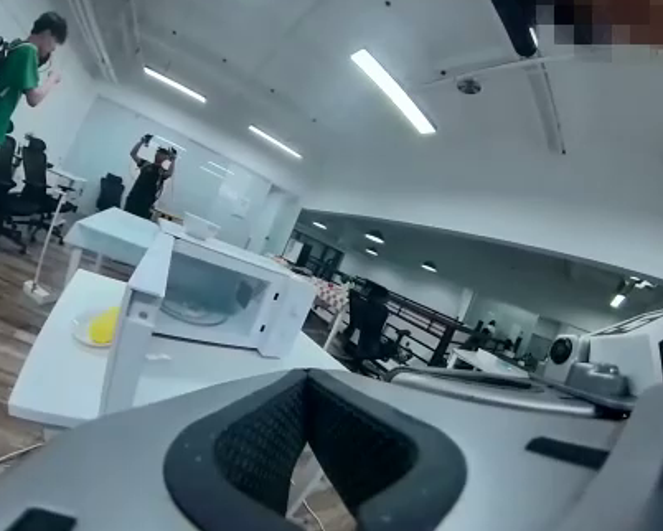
The microwave @ (220,297) and pixel (269,365) are 0.29 m apart.
In this image, the depth of pixel (500,291) is roughly 4.29 m.
The camera sees the microwave @ (220,297) at a depth of 0.79 m.
Looking through the camera, pixel (279,366) is about 0.69 m away.
The distance between the lens and pixel (269,365) is 0.67 m.
Measured from the camera, pixel (396,149) is 4.16 m away.
